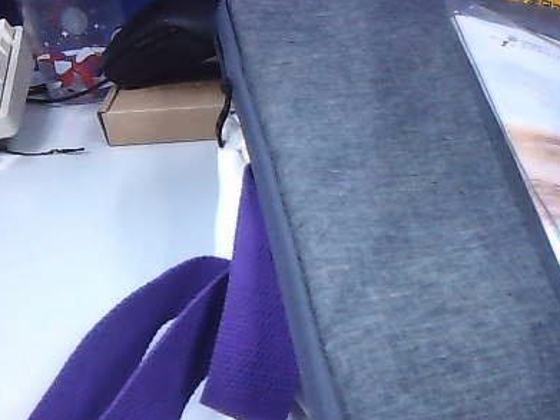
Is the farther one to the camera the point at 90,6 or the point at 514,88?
the point at 90,6

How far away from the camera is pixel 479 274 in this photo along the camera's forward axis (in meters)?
0.20

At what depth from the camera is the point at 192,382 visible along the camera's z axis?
0.757 ft

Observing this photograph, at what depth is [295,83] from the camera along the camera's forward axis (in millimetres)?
295

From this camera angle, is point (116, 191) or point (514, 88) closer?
point (514, 88)

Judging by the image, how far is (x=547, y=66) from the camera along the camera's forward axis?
0.991 ft

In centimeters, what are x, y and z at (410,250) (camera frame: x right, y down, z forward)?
(4.2, 1.3, 20.9)

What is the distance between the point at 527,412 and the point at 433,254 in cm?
6.3

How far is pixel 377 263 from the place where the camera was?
0.20m

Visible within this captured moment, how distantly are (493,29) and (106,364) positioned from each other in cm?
24.3

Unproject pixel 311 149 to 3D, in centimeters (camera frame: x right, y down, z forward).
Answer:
(1.2, -2.4, 25.6)

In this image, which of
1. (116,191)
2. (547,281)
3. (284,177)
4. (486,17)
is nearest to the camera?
(547,281)

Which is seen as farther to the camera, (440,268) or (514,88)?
(514,88)

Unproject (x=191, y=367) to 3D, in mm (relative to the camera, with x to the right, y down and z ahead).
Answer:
(-31, 55, 230)

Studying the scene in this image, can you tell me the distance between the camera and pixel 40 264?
38.8cm

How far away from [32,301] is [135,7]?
351 millimetres

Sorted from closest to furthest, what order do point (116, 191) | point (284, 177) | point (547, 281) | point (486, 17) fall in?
point (547, 281) → point (284, 177) → point (486, 17) → point (116, 191)

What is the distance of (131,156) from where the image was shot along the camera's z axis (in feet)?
1.60

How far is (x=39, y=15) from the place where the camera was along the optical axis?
54.2cm

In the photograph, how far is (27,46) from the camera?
0.57 metres

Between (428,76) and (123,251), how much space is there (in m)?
0.20

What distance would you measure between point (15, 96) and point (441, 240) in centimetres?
39.7

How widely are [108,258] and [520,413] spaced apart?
27.9 centimetres
